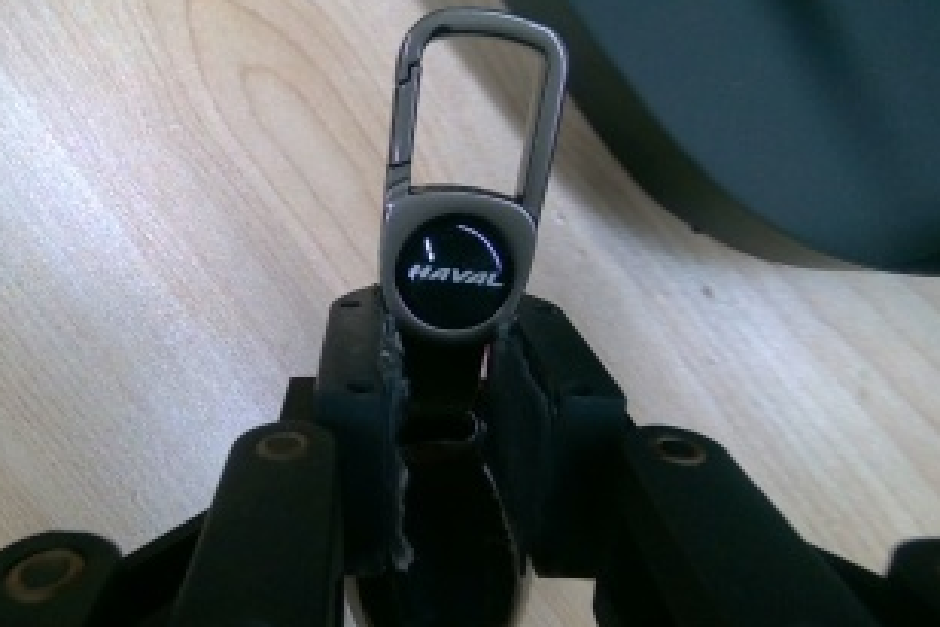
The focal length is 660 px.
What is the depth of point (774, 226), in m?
0.127
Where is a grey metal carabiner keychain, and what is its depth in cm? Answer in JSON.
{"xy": [460, 229], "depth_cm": 8.4}
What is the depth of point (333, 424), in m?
0.078
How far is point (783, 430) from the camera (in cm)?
16.3
